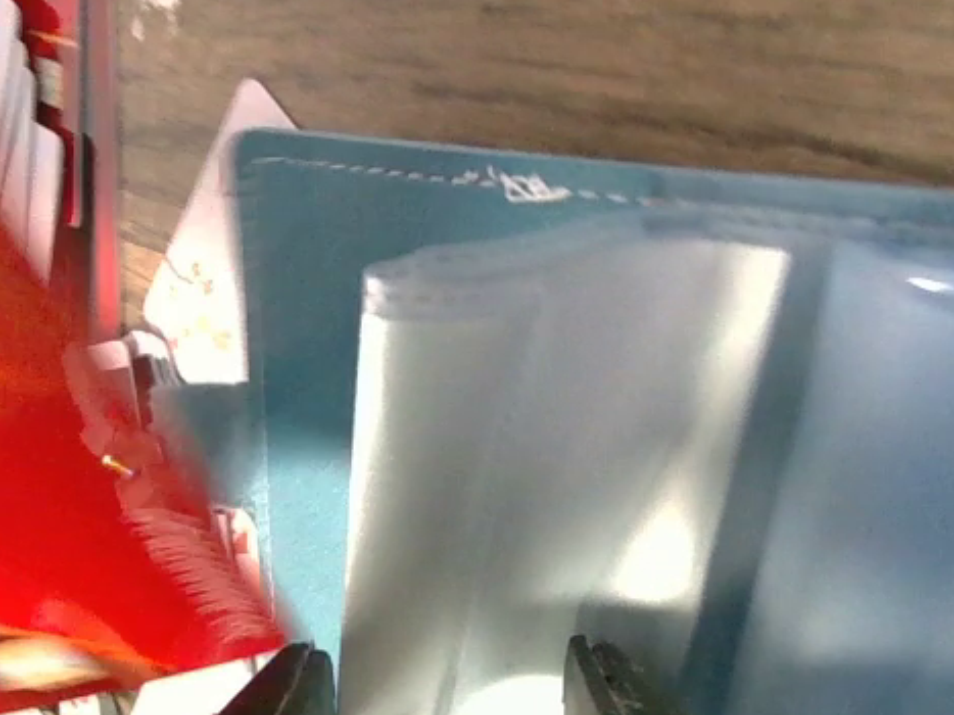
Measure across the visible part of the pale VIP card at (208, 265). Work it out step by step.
True size ≈ 5.3 cm
Edges: (187, 381), (243, 82)
Size in pixels = √((243 − 187)² + (381 − 82)²) = 304 px
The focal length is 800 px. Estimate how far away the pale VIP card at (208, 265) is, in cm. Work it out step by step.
Depth = focal length × true size / size in pixels = 800 × 5.3 / 304 = 13.9 cm
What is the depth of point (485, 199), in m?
0.097
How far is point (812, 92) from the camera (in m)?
0.073
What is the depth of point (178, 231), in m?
0.140
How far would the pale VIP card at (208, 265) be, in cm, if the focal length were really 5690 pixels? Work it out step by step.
Depth = focal length × true size / size in pixels = 5690 × 5.3 / 304 = 99.2 cm
